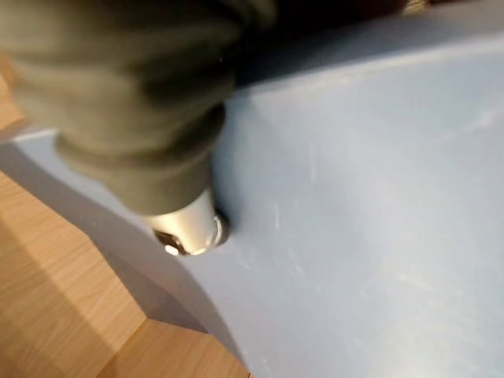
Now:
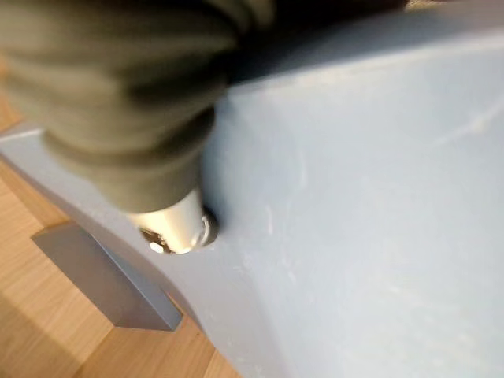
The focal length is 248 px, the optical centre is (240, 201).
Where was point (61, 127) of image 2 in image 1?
moved
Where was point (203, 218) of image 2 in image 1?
moved
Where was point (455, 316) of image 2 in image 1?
out of view
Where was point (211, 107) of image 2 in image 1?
on the gripper
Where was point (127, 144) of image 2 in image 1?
moved
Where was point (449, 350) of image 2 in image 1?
out of view
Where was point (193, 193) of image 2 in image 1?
moved
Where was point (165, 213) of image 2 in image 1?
moved
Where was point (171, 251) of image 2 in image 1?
on the gripper
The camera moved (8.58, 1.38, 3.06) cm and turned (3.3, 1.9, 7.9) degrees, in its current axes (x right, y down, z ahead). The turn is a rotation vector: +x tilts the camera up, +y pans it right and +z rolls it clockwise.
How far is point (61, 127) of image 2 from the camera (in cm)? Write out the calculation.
Match in image 1: it moved, so can't triangulate
Depth ≈ 6.3 cm
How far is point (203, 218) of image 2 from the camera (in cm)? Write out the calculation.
Match in image 1: it moved, so can't triangulate
Depth ≈ 9.5 cm
